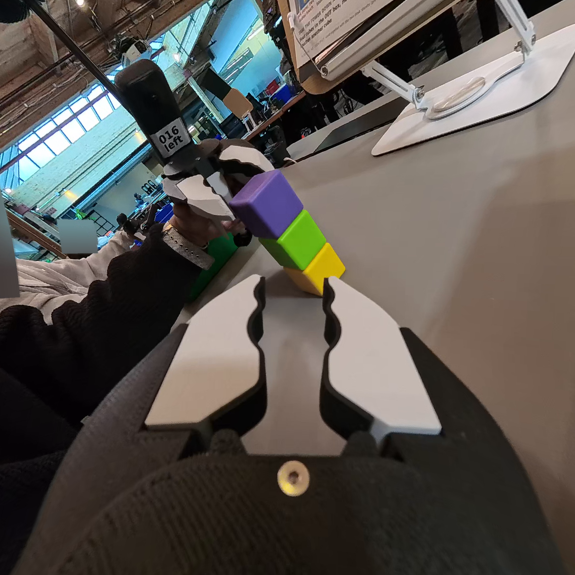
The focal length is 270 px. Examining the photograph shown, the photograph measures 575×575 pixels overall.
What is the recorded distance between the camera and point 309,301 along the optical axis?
0.958 feet

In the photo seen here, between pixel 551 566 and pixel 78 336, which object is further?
pixel 78 336

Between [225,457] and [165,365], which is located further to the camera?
[165,365]

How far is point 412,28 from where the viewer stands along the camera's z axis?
0.280 meters

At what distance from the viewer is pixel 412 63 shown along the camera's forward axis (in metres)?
1.962

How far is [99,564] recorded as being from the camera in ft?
0.131

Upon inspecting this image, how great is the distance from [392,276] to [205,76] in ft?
9.816

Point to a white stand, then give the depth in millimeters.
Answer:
(487, 89), 337 millimeters

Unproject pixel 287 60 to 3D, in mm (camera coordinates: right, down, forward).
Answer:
(3, -1511, 1821)

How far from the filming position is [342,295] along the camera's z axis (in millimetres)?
112

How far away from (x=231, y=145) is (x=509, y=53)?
424mm

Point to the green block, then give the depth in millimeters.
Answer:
(301, 240), 245 millimeters

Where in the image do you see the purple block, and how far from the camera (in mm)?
(269, 204), 218 mm

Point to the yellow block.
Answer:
(324, 263)

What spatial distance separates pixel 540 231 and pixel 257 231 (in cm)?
21.0

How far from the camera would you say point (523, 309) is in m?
0.156

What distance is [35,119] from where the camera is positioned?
4.723 m

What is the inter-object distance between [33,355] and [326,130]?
0.802 meters

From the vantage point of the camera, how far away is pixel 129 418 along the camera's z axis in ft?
0.212

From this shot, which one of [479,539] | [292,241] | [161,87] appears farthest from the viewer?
[161,87]

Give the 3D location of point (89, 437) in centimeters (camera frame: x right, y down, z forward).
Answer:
(-4.5, 3.4, 6.1)
